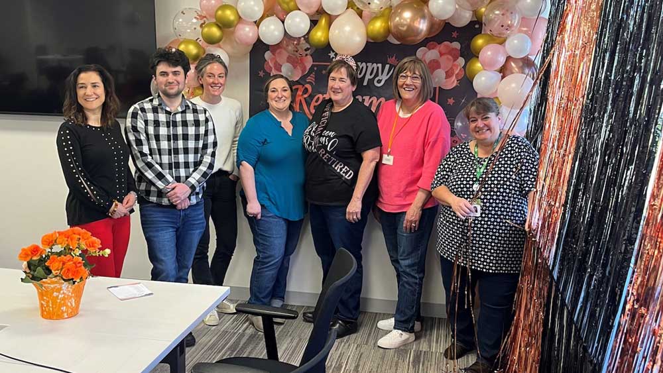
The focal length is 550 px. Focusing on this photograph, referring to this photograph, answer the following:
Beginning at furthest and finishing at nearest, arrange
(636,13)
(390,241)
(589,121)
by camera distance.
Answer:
(390,241), (589,121), (636,13)

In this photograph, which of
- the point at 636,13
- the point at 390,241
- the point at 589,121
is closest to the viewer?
the point at 636,13

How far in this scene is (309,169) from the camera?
3.02 m

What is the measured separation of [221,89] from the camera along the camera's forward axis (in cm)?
307

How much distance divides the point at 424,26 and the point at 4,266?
3340 millimetres

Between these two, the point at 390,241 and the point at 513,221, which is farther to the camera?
the point at 390,241

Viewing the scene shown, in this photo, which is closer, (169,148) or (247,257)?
(169,148)

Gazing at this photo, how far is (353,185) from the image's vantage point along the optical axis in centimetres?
297

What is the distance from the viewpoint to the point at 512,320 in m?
2.56

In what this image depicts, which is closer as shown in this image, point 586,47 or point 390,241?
point 586,47

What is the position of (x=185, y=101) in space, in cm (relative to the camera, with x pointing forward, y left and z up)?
(271, 72, 42)

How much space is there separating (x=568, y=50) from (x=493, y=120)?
18.4 inches

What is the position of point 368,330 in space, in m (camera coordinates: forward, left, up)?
(3.23, -0.22, -0.85)

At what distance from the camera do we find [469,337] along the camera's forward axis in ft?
9.44

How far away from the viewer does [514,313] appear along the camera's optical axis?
2535mm

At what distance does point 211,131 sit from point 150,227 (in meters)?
0.56

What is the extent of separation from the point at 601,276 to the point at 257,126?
6.64ft

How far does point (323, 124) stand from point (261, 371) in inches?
67.4

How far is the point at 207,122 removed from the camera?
2.73 m

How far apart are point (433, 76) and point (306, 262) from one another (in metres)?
1.41

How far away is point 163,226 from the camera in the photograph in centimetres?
268

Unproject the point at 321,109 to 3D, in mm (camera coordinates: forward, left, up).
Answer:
(3023, 57, 425)

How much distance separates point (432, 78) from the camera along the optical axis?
10.1 ft
